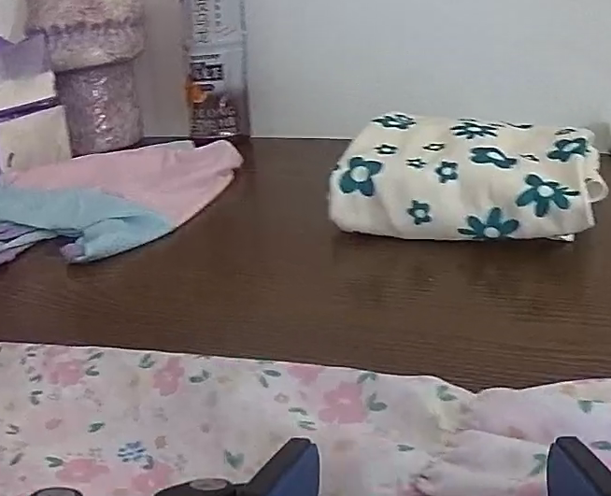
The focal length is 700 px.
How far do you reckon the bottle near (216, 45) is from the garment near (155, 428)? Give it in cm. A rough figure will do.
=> ~49 cm
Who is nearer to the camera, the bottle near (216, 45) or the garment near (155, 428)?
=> the garment
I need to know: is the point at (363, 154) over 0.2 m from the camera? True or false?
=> true
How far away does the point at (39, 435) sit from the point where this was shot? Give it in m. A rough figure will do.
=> ~0.24 m
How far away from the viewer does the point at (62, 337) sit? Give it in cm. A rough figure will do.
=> ~35 cm
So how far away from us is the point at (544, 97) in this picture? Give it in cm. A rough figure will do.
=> ~61 cm
